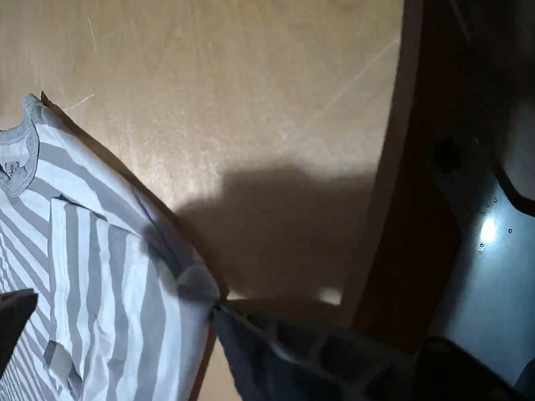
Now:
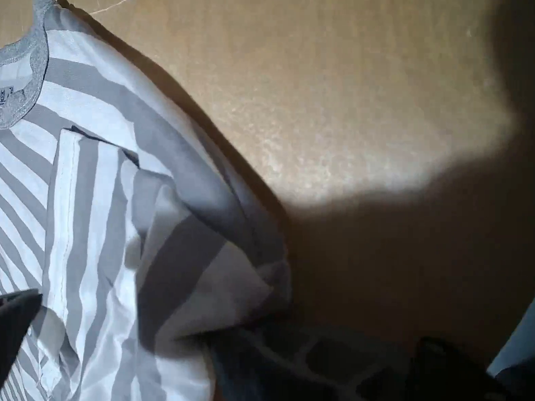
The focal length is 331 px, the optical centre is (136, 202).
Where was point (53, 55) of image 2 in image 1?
[42, 140]
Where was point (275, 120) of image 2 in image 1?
[170, 189]
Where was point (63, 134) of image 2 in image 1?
[53, 201]
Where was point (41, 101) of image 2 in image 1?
[38, 174]
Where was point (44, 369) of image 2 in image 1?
[61, 397]
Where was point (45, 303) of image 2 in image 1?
[54, 337]
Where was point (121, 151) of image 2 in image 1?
[92, 213]
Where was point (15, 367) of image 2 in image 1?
out of view
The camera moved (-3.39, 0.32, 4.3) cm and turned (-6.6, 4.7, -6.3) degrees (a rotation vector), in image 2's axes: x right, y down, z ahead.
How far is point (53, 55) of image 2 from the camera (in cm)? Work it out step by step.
Match in image 1: (42, 140)
Lens distortion: small
Corrected for the turn = (42, 140) rotated by (6.6, -4.7, 6.3) degrees = (19, 85)
Shift in x = 19 - 53 = -34 px
Pixels from centre = 19 - 136 = -117 px
Depth = (focal length × move right - pixels from centre × move ahead) / shift = (331 × (-3.39) - (-117) × 4.3) / (-34) = (-1122.09 - (-503.1)) / (-34) = -618.99 / (-34) = 18.2 cm
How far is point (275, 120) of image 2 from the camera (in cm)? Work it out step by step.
Match in image 1: (170, 189)
Lens distortion: small
Corrected for the turn = (170, 189) rotated by (6.6, -4.7, 6.3) degrees = (146, 153)
Shift in x = 146 - 275 = -129 px
Pixels from centre = 146 - 136 = 10 px
Depth = (focal length × move right - pixels from centre × move ahead) / shift = (331 × (-3.39) - 10 × 4.3) / (-129) = (-1122.09 - 43) / (-129) = -1165.09 / (-129) = 9.0 cm
